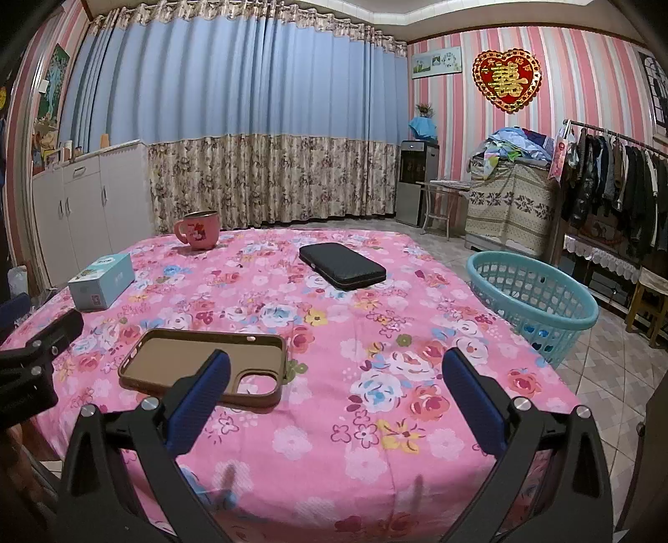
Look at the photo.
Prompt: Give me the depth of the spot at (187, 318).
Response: 244 millimeters

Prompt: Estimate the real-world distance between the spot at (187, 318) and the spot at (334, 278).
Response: 192 millimeters

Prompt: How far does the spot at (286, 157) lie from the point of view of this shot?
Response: 2372 millimeters

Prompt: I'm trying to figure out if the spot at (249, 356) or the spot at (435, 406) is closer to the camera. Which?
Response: the spot at (435, 406)

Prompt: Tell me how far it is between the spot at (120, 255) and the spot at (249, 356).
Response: 310 millimeters

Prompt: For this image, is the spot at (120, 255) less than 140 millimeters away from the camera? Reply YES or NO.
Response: NO

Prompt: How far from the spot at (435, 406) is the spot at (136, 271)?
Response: 489 millimeters

